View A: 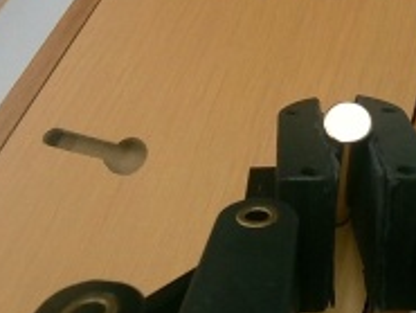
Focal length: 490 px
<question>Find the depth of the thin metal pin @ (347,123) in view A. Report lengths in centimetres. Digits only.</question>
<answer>9</answer>
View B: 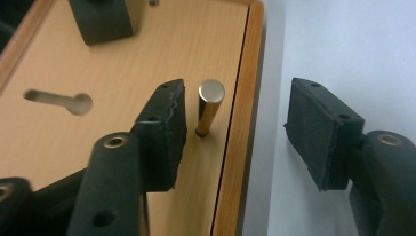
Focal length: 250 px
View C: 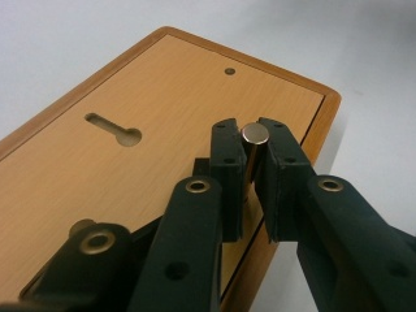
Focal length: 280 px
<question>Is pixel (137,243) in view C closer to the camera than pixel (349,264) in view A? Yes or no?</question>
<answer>yes</answer>
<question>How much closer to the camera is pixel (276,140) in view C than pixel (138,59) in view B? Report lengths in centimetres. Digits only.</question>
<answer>7</answer>
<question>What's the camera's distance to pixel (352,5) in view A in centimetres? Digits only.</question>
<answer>14</answer>
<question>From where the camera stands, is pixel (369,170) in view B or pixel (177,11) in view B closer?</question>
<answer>pixel (369,170) in view B</answer>
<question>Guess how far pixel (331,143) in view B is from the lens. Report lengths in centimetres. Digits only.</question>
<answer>7</answer>
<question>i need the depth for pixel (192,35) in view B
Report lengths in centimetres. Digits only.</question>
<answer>17</answer>
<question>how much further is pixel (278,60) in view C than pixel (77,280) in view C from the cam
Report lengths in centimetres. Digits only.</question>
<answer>15</answer>
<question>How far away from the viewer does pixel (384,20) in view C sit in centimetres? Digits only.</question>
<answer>25</answer>
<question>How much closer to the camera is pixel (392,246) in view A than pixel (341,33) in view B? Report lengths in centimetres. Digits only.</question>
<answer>5</answer>
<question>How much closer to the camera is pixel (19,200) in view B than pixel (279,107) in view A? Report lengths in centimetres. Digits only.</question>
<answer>7</answer>
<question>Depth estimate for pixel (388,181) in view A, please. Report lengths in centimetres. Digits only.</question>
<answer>8</answer>
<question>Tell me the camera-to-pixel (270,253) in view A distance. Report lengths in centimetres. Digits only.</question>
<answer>7</answer>
